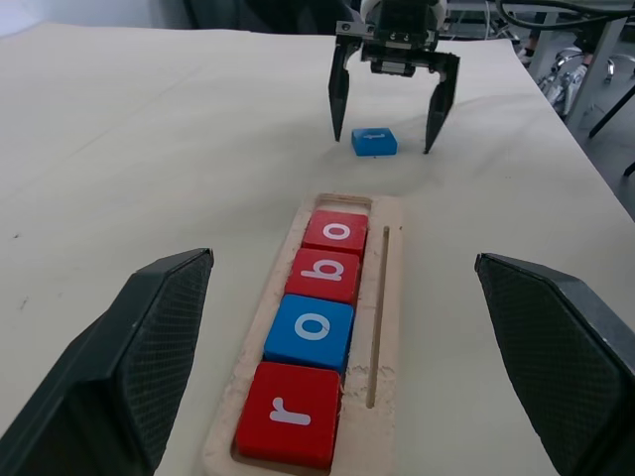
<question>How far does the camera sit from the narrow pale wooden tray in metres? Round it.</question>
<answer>0.13</answer>
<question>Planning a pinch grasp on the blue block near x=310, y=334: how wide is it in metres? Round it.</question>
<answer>0.03</answer>
